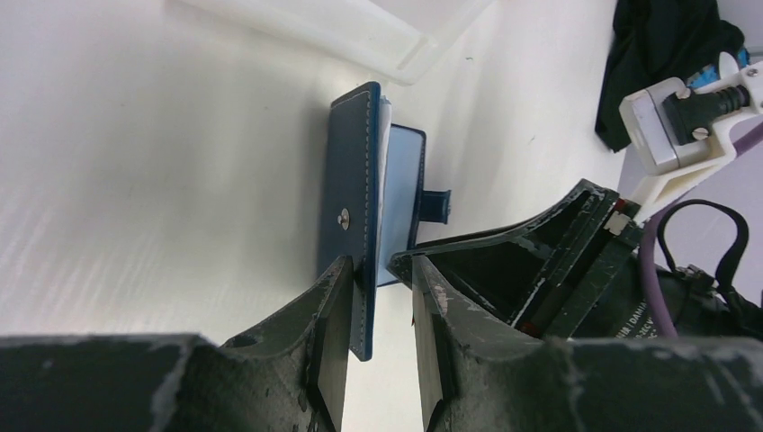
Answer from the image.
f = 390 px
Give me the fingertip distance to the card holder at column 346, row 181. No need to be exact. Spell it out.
thirty-nine millimetres
